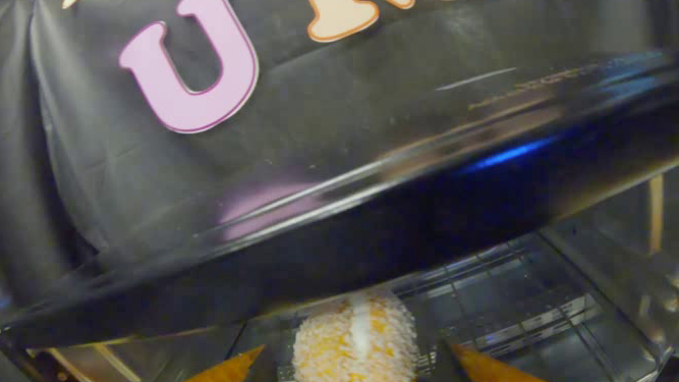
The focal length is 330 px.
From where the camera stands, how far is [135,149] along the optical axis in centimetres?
59.0

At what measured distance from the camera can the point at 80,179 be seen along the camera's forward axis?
622 mm

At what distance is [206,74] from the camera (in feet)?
1.711

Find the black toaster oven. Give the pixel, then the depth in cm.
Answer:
(475, 175), 4.3 cm

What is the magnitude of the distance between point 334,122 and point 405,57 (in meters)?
0.162

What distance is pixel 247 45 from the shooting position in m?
0.489

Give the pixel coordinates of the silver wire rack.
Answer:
[516,308]

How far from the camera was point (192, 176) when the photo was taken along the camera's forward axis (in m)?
0.594

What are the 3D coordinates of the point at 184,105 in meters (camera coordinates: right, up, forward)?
(-0.283, 0.184, 0.547)

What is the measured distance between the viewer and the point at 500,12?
1.347 ft

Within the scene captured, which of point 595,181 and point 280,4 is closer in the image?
point 595,181

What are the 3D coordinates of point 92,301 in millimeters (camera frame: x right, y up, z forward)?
(-60, -28, 59)

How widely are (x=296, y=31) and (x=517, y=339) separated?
53.2 centimetres

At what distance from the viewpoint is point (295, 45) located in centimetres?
47.8

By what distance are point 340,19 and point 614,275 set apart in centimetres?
50.3

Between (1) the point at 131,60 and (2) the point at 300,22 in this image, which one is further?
(1) the point at 131,60

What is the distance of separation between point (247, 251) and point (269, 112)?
1.686ft

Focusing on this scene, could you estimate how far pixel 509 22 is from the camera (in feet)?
1.360
